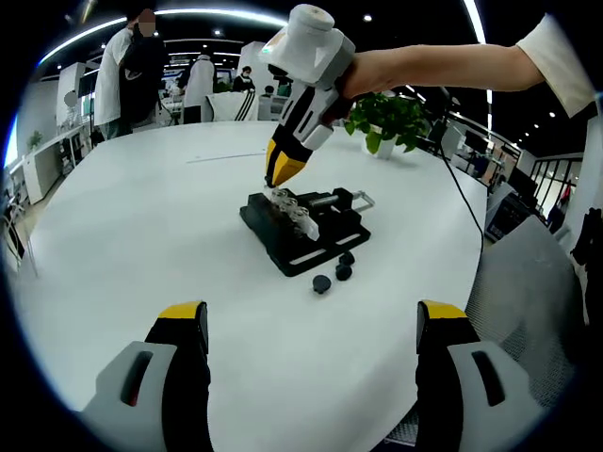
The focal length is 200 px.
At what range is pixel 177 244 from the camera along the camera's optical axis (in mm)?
206

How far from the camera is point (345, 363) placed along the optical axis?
0.134 meters

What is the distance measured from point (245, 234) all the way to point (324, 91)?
0.195m

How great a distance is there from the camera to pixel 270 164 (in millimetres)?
243

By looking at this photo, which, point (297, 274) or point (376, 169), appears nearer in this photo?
point (297, 274)

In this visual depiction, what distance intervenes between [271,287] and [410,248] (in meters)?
0.235

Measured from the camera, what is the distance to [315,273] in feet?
0.723

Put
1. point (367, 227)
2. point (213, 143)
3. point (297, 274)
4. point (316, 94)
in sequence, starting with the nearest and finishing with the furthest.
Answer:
point (316, 94) → point (297, 274) → point (367, 227) → point (213, 143)

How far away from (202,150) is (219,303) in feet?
1.647

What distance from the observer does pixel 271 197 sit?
0.250m

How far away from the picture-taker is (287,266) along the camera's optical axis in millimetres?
212

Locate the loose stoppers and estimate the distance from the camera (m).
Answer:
[321,283], 0.192 m

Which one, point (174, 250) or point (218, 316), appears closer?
point (218, 316)

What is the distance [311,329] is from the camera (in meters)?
0.160

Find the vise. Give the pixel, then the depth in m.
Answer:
(283, 241), 0.215 m

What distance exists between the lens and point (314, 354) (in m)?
0.138

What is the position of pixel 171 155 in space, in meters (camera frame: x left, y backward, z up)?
(0.392, -0.449, 0.178)

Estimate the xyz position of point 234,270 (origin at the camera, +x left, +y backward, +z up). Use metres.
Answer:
(0.080, -0.198, -0.056)

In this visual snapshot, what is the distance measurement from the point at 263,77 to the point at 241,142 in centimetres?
395.4
